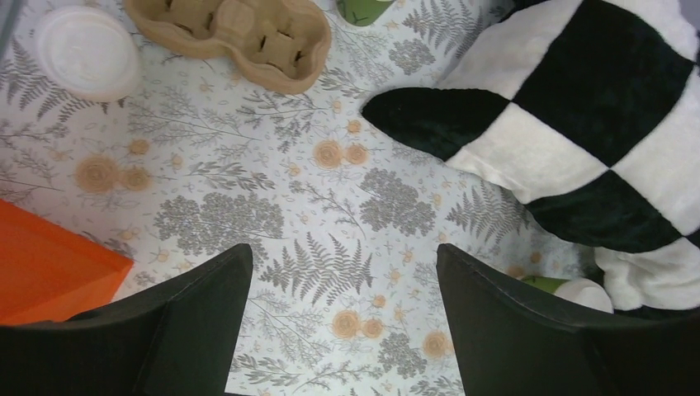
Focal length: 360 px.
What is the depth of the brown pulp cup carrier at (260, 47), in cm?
39.9
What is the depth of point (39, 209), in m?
0.395
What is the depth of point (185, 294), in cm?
8.9
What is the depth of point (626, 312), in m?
0.572
